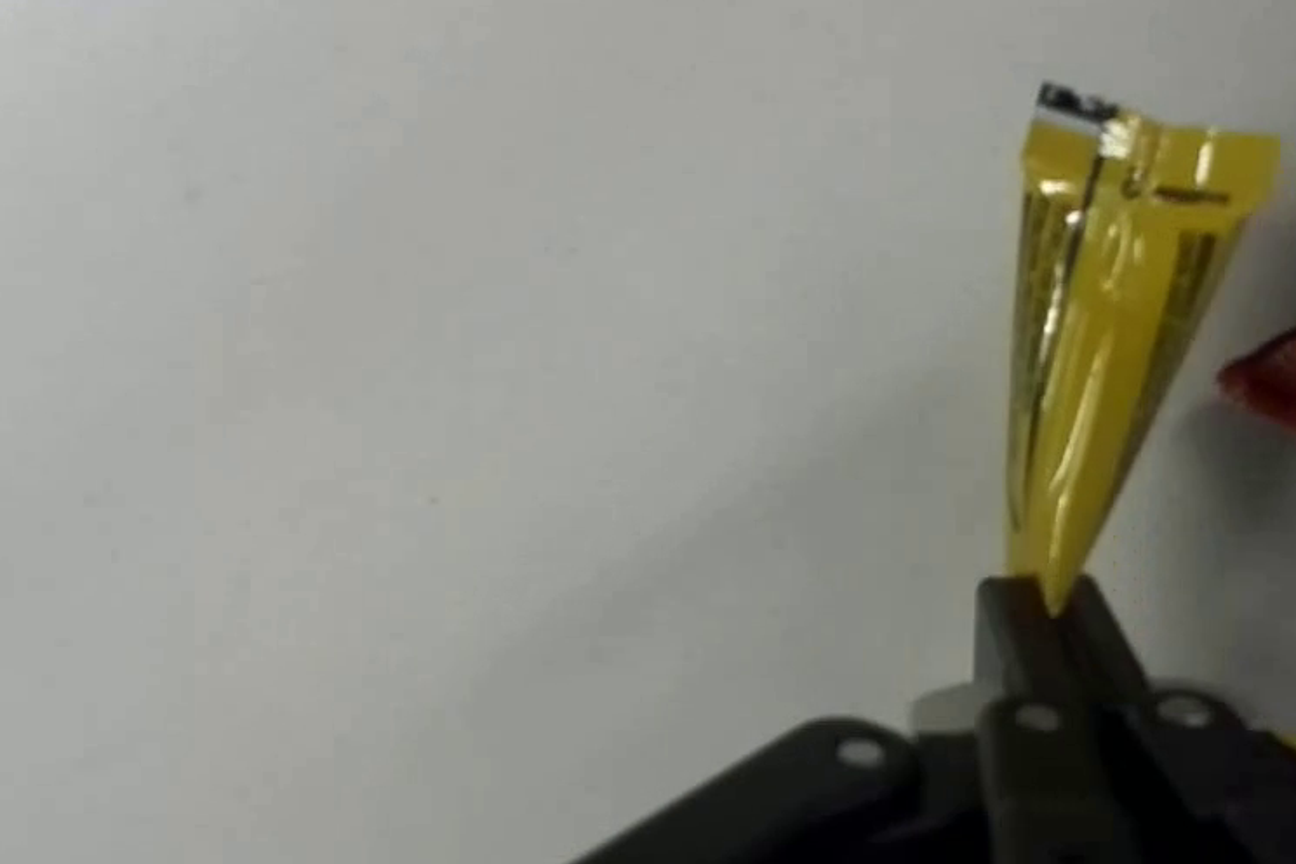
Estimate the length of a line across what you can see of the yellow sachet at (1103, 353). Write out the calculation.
Actual size ≈ 5.8 cm
Edge pixels: (1046, 599), (1158, 124)
Size in pixels = √((1158 - 1046)² + (599 - 124)²) = 488 px
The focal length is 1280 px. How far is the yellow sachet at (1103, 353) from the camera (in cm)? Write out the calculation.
Depth = focal length × actual size / size in pixels = 1280 × 5.8 / 488 = 15.2 cm
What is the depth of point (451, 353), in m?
0.21
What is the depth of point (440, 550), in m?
0.23
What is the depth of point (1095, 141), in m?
0.14
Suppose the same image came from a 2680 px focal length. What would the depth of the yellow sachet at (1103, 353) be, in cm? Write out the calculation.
Depth = focal length × actual size / size in pixels = 2680 × 5.8 / 488 = 31.9 cm
